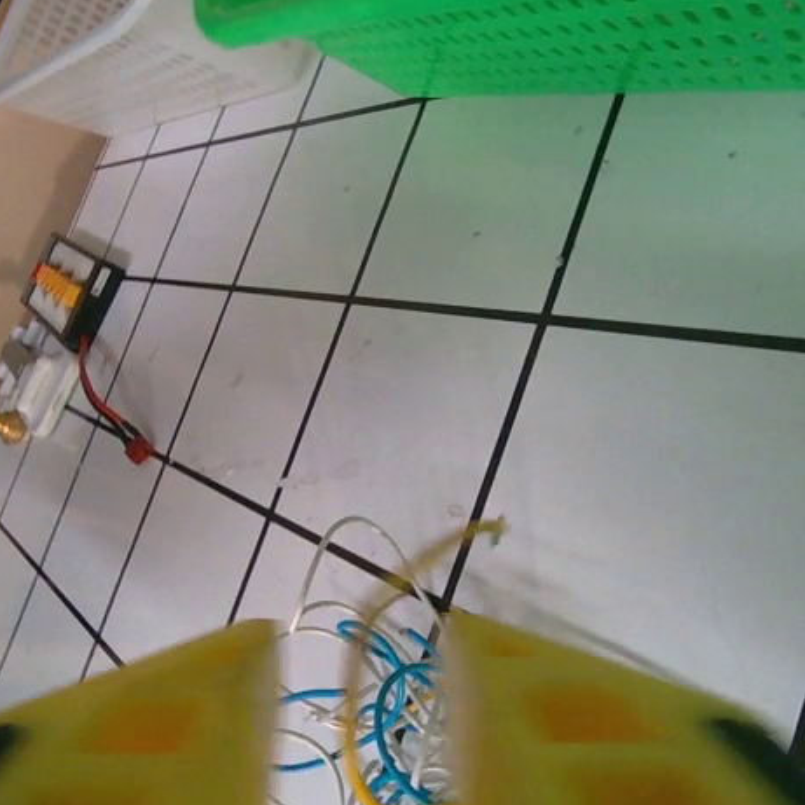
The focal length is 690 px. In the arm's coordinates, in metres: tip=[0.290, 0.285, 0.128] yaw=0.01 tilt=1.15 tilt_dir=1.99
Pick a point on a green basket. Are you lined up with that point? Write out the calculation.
Green basket: at (432, 34)
Where the gripper would land if lowered straight down: (677, 711)
Error right in the picture ≈ -0.003 m
Error up in the picture ≈ 0.195 m
Picture right, in the arm's axes = (cos(yaw), sin(yaw)) = (cos(0.01), sin(0.01)) = (1.000, 0.010)
Picture up, in the arm's axes = (-sin(yaw), cos(yaw)) = (-0.010, 1.000)
Move = error right · picture right + error up · picture up = -0.003 · (1.000, 0.010) + 0.195 · (-0.010, 1.000) = (-0.005, 0.195) m
Target = tip + move = (0.290, 0.285) + (-0.005, 0.195) = (0.285, 0.480) m
Distance to move = √((-0.005)² + 0.195²) = 0.195 m
Lined up (within 0.02 m)? 0.195 ≥ 0.02, so no
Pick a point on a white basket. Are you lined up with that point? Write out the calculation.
White basket: at (102, 51)
Where the gripper would land if lowered straight down: (677, 711)
Error right in the picture ≈ -0.176 m
Error up in the picture ≈ 0.324 m
Picture right, in the arm's axes = (cos(yaw), sin(yaw)) = (cos(0.01), sin(0.01)) = (1.000, 0.010)
Picture up, in the arm's axes = (-sin(yaw), cos(yaw)) = (-0.010, 1.000)
Move = error right · picture right + error up · picture up = -0.176 · (1.000, 0.010) + 0.324 · (-0.010, 1.000) = (-0.179, 0.322) m
Target = tip + move = (0.290, 0.285) + (-0.179, 0.322) = (0.111, 0.607) m
Distance to move = √((-0.179)² + 0.322²) = 0.368 m
Lined up (within 0.02 m)? 0.368 ≥ 0.02, so no
